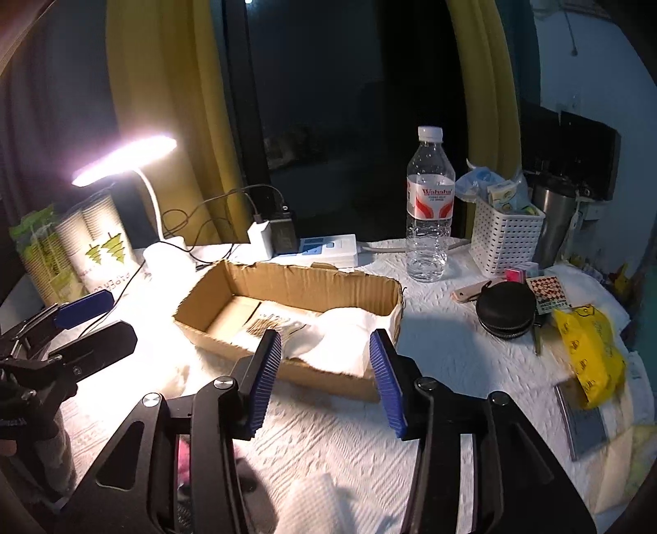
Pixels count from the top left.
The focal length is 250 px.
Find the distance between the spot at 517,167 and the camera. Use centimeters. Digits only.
71.4
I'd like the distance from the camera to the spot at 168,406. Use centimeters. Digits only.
6.6
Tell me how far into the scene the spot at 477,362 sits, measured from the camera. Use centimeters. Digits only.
23.9
